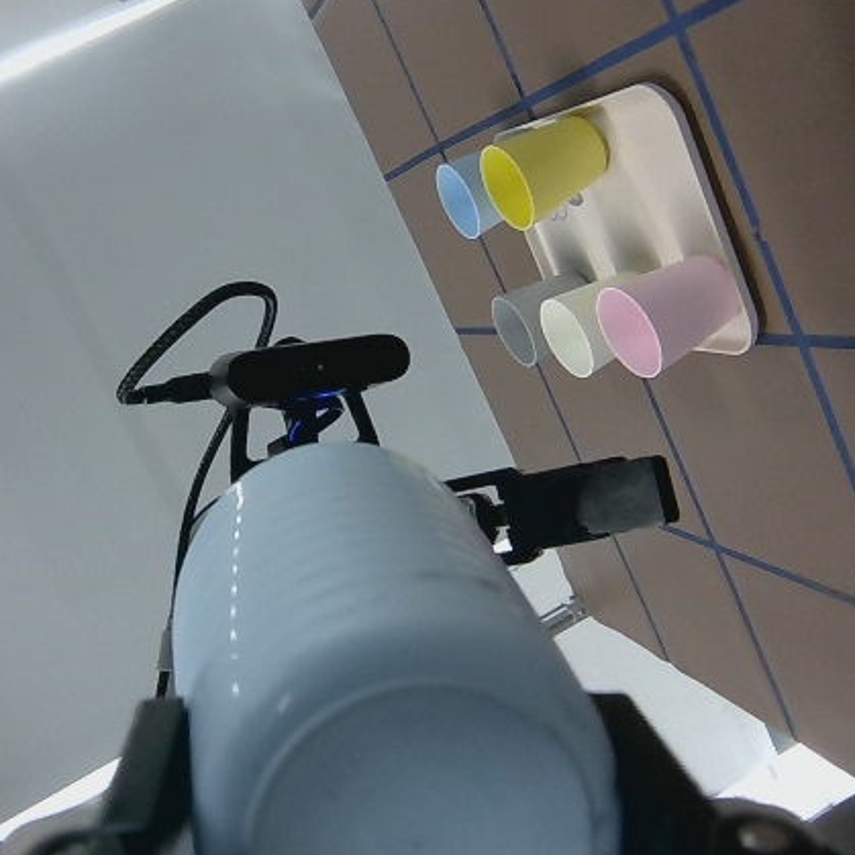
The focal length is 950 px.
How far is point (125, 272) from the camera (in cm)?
234.4
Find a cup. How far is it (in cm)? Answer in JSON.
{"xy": [535, 168], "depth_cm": 76.8}
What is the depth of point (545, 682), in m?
0.123
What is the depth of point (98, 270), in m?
2.330
